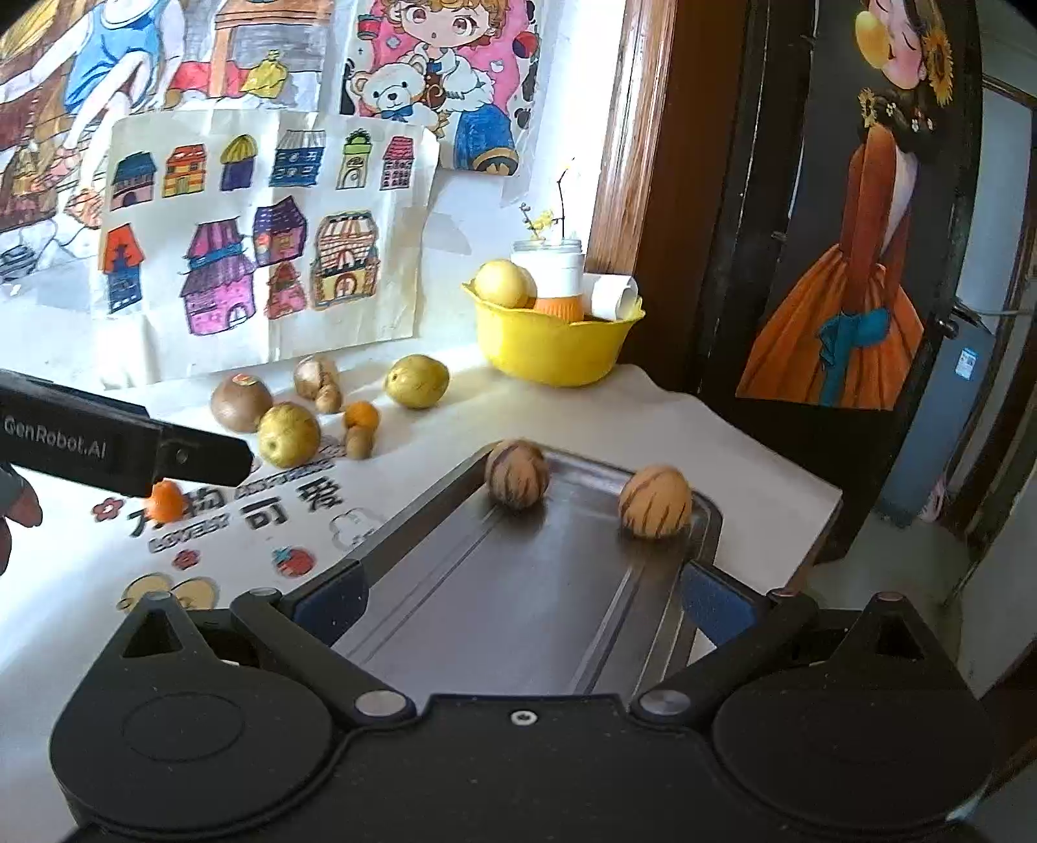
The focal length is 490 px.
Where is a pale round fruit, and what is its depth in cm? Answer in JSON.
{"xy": [656, 496], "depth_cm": 31.4}
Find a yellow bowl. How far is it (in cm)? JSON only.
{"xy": [524, 344], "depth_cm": 49.8}
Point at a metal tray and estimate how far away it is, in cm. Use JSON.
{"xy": [487, 598], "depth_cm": 28.2}
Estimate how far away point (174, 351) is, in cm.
36.7
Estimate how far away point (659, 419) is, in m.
0.519
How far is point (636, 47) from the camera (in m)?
0.446
